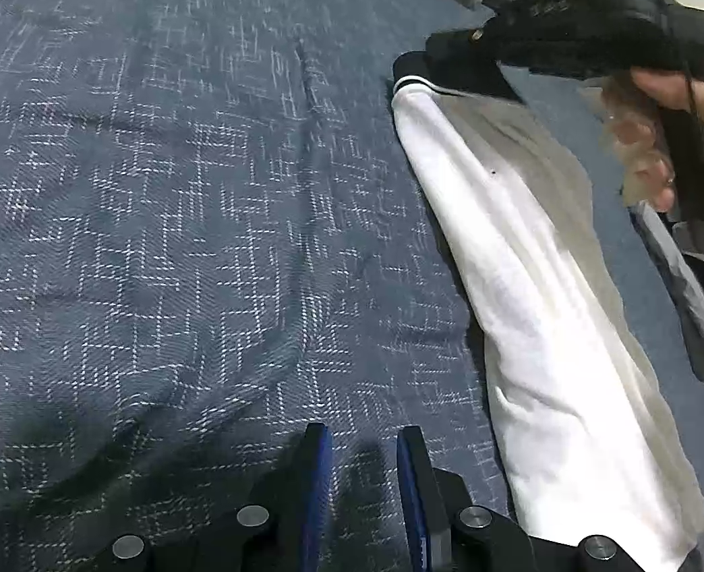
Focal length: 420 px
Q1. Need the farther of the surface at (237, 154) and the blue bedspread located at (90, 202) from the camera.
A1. The surface at (237, 154).

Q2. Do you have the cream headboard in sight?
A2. No.

